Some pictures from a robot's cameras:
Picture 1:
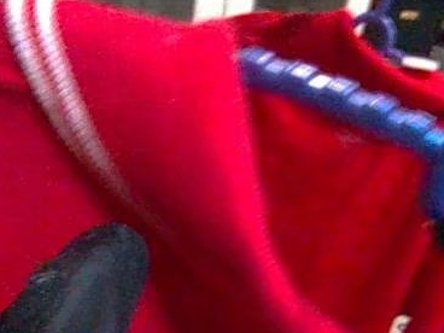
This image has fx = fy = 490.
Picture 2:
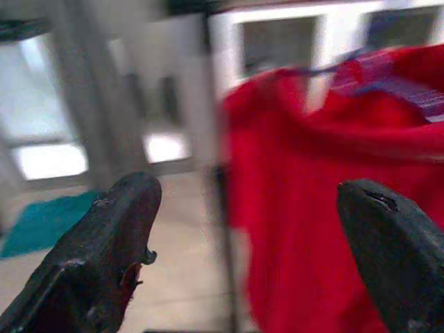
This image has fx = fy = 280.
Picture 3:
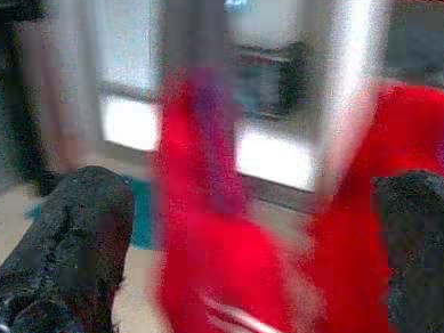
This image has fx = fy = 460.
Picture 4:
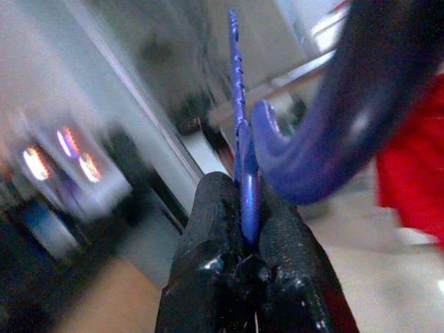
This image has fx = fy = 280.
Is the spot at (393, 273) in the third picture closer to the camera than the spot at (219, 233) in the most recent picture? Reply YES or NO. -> NO
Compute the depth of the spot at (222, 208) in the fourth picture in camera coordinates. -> 6.9 centimeters
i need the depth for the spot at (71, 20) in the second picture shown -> 88.6 centimeters
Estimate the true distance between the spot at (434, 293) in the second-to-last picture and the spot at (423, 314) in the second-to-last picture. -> 0.6 centimeters
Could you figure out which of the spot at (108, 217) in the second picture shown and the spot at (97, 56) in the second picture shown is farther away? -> the spot at (97, 56) in the second picture shown
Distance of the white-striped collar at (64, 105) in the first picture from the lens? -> 11.2 centimeters
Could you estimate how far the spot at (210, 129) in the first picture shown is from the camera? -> 10.1 centimeters
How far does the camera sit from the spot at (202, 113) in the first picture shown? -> 10.2 centimeters
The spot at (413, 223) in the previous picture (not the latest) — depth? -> 8.7 centimeters
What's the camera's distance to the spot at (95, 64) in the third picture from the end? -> 96.6 centimeters
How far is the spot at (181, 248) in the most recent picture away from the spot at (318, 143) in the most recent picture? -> 3.7 centimeters
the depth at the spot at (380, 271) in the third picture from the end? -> 7.6 centimeters
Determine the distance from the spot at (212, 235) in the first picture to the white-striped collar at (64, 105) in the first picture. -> 4.4 centimeters
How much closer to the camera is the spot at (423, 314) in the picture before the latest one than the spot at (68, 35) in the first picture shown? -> 3.2 centimeters
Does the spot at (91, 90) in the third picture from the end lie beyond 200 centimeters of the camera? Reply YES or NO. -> NO
